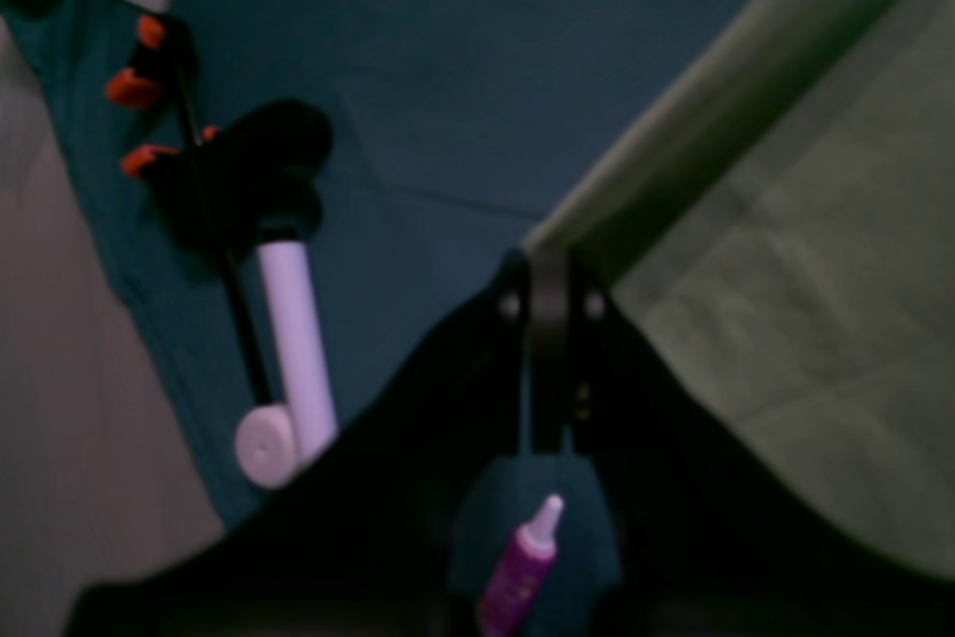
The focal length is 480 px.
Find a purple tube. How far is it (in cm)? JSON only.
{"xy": [523, 565], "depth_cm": 15.0}
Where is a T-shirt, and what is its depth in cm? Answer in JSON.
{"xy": [855, 265], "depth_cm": 12.0}
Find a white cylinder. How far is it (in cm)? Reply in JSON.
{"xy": [293, 346], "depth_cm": 18.2}
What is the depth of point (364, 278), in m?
0.184
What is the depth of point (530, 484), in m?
0.162
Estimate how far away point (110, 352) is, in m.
0.269
